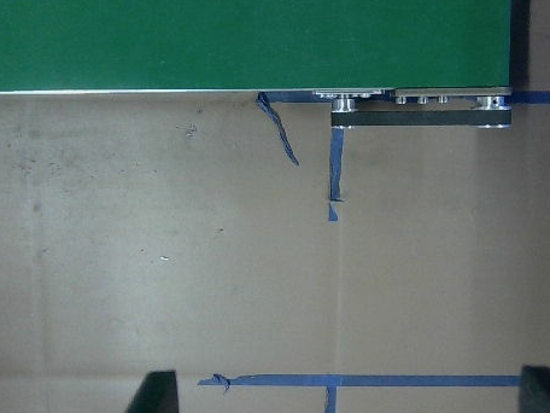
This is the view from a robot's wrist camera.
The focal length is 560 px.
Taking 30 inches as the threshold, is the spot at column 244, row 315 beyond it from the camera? No
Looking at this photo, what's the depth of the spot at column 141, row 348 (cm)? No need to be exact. About 49 centimeters
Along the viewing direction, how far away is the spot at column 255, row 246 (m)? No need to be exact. About 0.47 meters
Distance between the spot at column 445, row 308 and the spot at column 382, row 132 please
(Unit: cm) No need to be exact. About 16 centimeters
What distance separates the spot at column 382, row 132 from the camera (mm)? About 443 millimeters
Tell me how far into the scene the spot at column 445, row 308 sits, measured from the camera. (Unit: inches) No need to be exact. About 18 inches
